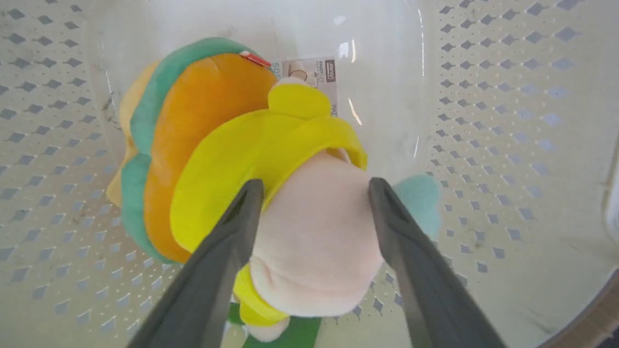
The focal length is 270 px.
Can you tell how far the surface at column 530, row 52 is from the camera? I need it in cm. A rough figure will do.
12 centimetres
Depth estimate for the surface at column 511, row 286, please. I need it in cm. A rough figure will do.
13 centimetres
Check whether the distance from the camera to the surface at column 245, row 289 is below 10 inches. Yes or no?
yes
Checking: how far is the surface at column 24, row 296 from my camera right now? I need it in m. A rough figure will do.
0.14 metres
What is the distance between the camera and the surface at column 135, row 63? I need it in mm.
200 millimetres
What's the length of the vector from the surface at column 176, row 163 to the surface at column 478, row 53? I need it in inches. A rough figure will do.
7 inches
